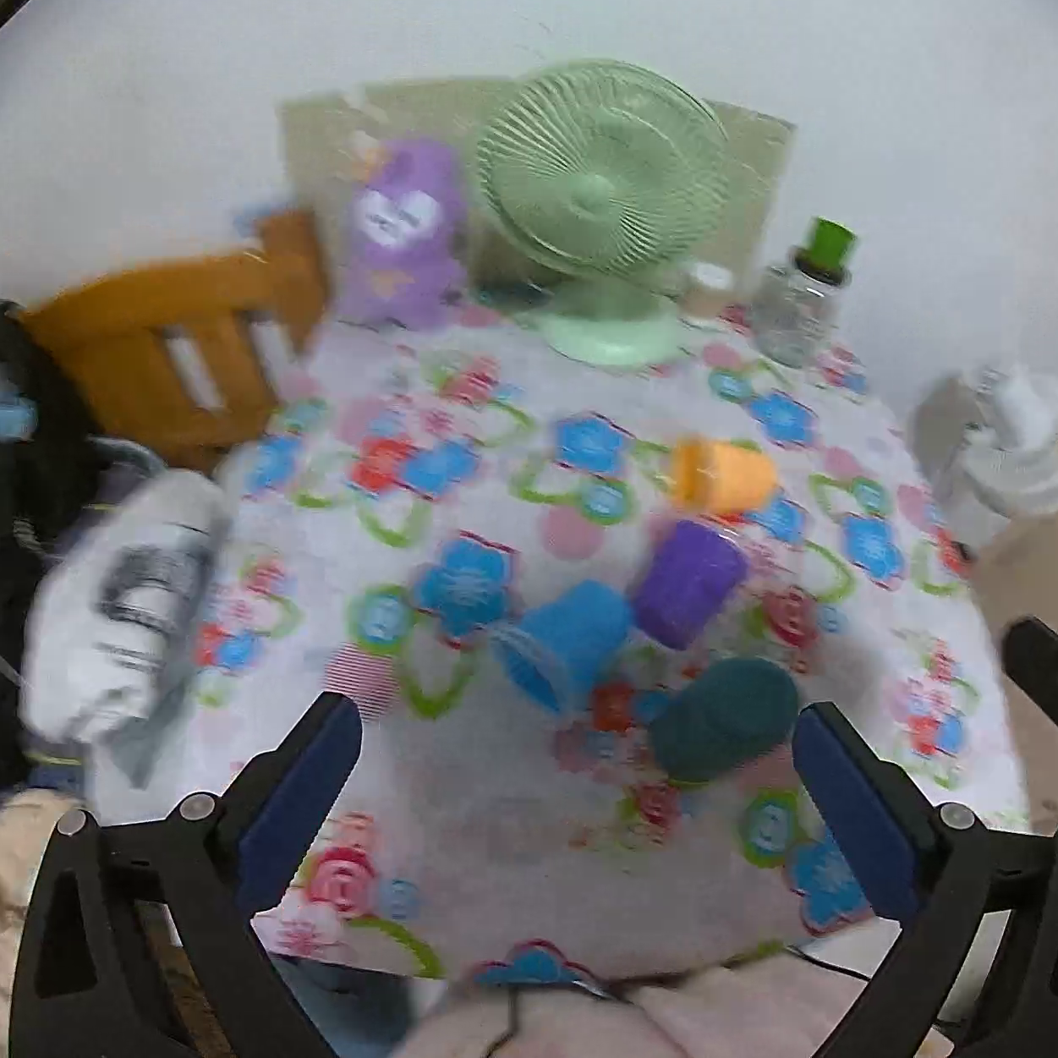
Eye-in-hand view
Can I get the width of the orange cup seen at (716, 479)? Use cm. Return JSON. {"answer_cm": 5.7}
